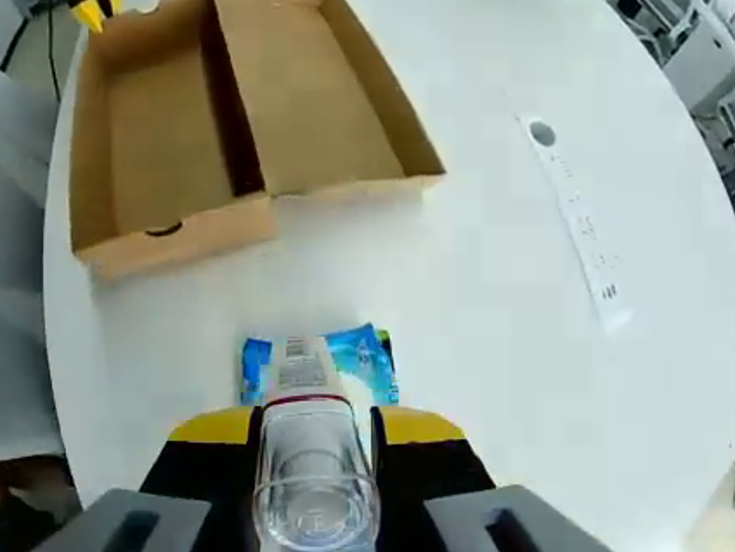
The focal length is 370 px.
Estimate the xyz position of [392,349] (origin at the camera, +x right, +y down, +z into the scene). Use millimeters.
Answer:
(22, 63, 310)

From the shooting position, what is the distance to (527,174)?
38.3 cm

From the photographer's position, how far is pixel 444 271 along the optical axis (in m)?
0.34

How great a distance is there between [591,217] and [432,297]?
0.801 feet

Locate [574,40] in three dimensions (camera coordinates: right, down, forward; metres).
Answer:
(0.409, -0.419, 0.498)

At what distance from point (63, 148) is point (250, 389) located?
0.36 meters

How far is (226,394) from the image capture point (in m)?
0.28

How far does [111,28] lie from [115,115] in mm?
109

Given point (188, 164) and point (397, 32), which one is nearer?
point (188, 164)

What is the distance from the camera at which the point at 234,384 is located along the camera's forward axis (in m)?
0.28

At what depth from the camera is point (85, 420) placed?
0.24 m

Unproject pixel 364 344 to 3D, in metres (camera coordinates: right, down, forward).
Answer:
(-0.001, 0.051, 0.268)

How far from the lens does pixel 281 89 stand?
274 mm

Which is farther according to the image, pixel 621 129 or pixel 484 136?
pixel 621 129

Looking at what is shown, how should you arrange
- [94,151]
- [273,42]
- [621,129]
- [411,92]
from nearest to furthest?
[94,151] < [273,42] < [411,92] < [621,129]

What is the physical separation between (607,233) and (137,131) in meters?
0.56

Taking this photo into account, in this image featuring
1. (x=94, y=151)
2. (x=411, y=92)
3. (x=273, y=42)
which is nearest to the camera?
(x=94, y=151)

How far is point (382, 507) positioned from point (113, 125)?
16.82 inches

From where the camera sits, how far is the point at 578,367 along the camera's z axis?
33.7 centimetres

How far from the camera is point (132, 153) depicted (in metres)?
0.31

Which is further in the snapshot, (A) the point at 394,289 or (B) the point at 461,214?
(B) the point at 461,214

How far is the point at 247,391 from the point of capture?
25.0cm

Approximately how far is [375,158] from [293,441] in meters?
0.28
